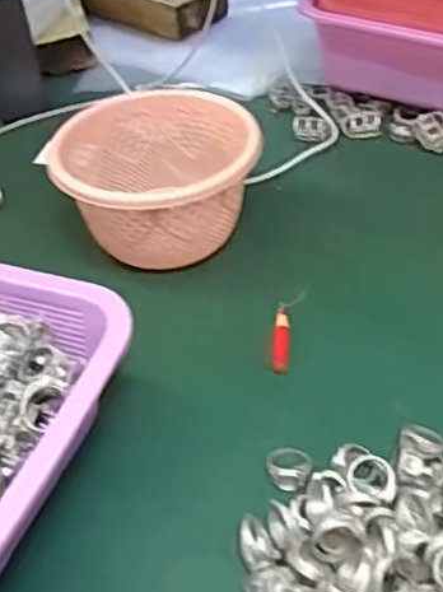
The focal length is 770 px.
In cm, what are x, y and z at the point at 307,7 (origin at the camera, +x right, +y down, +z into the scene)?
(7.7, -26.1, 68.2)

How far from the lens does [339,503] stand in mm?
394

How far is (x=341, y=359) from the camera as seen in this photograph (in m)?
0.497

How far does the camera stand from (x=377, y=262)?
1.872 ft

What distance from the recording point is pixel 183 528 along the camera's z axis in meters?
0.422

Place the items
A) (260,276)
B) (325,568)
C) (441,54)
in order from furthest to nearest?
(441,54), (260,276), (325,568)

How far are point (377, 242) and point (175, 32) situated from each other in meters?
0.405

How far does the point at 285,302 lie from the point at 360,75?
0.285m

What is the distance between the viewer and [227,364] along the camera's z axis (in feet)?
1.649

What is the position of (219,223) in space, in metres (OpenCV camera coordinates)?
(-0.001, -0.052, 0.545)

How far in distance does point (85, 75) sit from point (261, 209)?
1.097 feet

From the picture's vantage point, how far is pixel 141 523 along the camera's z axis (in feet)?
1.392

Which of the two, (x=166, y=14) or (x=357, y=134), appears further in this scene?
(x=166, y=14)

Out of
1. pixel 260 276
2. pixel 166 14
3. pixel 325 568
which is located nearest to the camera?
pixel 325 568

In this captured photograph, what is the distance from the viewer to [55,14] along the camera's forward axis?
0.800m

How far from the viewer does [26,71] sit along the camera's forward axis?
0.752 meters

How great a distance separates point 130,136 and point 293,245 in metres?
0.160

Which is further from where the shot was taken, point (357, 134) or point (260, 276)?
point (357, 134)

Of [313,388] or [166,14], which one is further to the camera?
[166,14]

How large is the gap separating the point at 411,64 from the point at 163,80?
10.03 inches

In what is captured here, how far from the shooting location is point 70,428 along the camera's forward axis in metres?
0.370

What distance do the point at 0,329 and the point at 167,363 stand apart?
117 millimetres

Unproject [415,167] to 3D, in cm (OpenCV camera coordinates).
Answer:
(16.7, -11.1, 65.6)
